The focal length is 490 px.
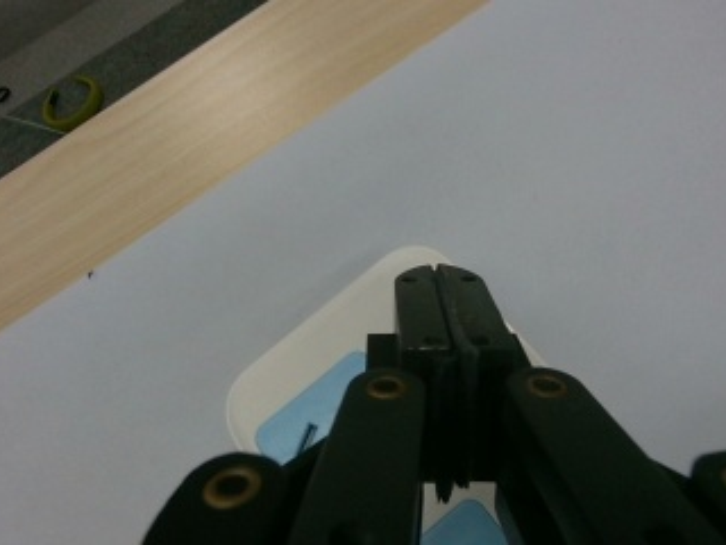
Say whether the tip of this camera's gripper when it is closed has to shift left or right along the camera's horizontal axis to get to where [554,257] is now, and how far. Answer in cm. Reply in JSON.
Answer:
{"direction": "right", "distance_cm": 4.3}

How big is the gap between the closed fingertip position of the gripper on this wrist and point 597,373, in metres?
0.059

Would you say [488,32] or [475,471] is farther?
[488,32]

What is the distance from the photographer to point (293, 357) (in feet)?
0.422

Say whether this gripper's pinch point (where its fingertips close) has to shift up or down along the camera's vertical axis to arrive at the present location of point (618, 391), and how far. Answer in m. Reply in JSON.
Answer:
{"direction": "down", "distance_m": 0.026}

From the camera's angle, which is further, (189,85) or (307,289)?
(189,85)

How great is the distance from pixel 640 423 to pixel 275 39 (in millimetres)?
229

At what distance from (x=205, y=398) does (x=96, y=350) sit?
48 mm

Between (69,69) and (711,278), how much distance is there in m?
1.415

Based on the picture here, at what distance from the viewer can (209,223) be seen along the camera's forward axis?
187 millimetres

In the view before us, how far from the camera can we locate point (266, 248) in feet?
0.582

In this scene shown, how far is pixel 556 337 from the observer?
5.58 inches

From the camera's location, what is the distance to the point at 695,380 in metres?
0.129

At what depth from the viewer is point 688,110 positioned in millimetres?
156

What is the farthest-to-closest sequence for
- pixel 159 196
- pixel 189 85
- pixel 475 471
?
pixel 189 85 > pixel 159 196 > pixel 475 471

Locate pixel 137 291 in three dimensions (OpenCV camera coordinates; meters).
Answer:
(-0.082, 0.007, 0.184)

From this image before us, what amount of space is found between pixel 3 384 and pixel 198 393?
0.078 m

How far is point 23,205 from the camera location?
0.246m

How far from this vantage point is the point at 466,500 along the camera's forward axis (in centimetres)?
9.5

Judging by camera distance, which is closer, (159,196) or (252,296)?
(252,296)

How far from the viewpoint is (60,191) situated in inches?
9.59

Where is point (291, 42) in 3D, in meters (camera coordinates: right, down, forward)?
(-0.035, -0.113, 0.244)

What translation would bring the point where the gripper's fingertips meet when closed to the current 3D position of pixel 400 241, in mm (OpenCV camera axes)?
(-4, -18, 52)

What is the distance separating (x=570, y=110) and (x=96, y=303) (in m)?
0.184

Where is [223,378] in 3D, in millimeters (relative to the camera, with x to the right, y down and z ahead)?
(-45, 34, 164)

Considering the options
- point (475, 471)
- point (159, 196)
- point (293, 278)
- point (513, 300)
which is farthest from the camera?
point (159, 196)

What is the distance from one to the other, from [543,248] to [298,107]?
0.134 m
